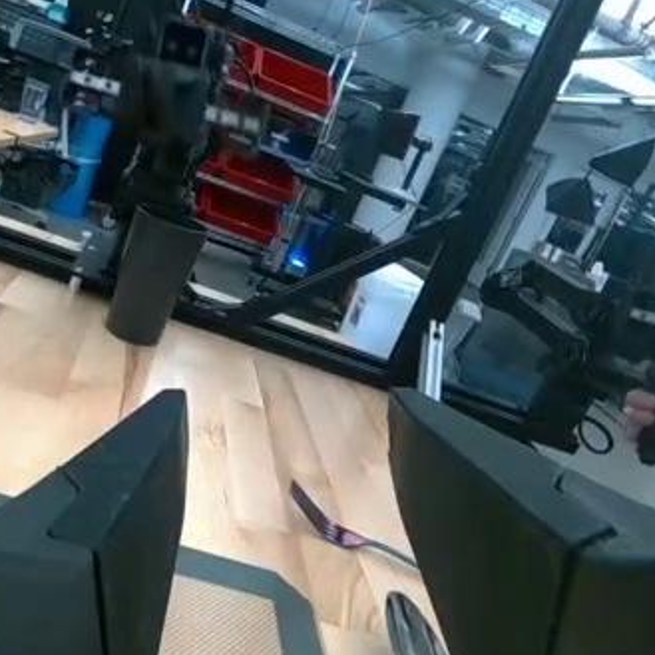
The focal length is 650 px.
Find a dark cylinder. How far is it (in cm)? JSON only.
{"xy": [164, 237], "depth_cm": 63.6}
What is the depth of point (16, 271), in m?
0.719
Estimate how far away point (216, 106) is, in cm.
56.9
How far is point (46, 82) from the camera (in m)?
2.402
